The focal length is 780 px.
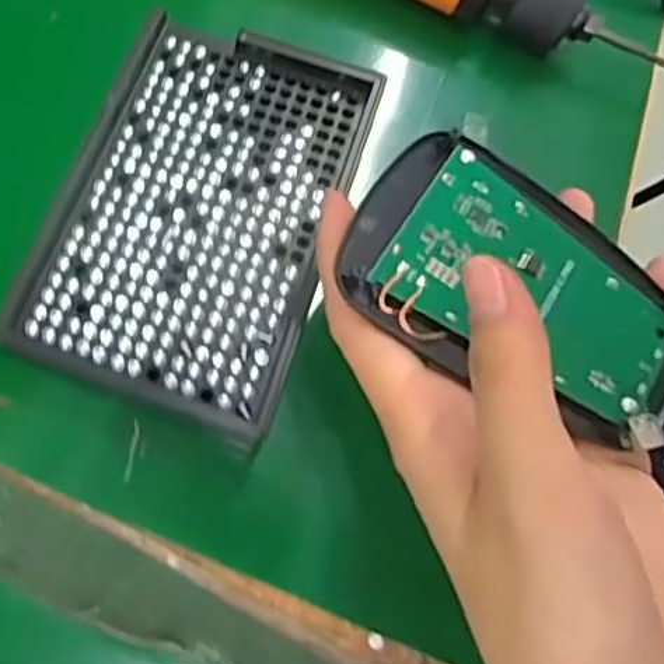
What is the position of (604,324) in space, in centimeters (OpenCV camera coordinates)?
(7.2, -0.4, 23.0)

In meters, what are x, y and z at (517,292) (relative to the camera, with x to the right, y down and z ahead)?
(0.039, -0.010, 0.178)

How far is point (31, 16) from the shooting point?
383 millimetres

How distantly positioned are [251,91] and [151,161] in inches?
1.83

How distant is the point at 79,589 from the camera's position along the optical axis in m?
0.232

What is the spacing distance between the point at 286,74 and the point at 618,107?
142 mm

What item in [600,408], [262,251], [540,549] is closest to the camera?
[540,549]

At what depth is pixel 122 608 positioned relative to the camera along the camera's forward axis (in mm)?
233

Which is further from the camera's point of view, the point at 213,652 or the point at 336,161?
the point at 336,161

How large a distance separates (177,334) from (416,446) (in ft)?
0.281

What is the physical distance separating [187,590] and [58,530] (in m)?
0.043

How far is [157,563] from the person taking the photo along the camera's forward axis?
0.242 meters

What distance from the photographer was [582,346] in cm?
22.6

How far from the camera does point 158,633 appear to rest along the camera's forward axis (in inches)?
9.18

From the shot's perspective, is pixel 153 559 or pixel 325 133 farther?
pixel 325 133

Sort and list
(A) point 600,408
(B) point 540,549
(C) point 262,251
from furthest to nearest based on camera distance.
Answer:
(C) point 262,251
(A) point 600,408
(B) point 540,549

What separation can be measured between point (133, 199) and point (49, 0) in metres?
0.200

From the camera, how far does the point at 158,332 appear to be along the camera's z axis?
24.7cm

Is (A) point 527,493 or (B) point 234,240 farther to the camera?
(B) point 234,240

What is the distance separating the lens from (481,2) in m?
0.300

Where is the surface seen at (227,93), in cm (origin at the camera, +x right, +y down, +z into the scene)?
(-3.9, -8.8, 27.5)

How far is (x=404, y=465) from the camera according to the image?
20.8 centimetres

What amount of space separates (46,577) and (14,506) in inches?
0.94
